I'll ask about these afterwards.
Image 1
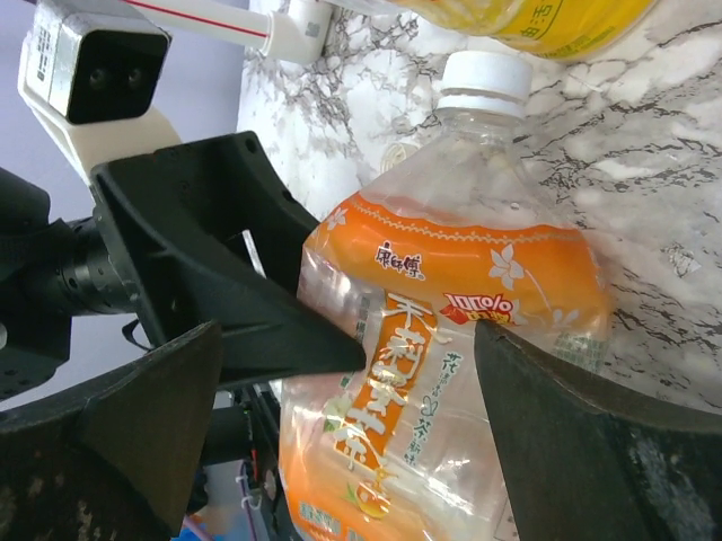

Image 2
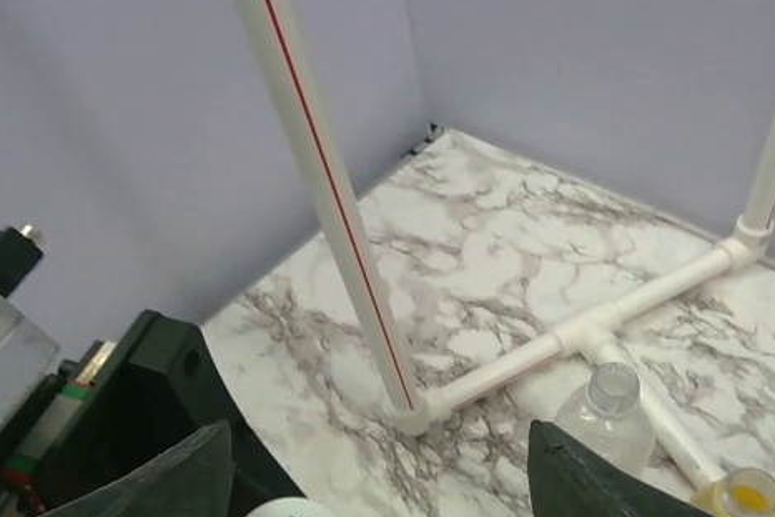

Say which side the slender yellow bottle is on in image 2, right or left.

Right

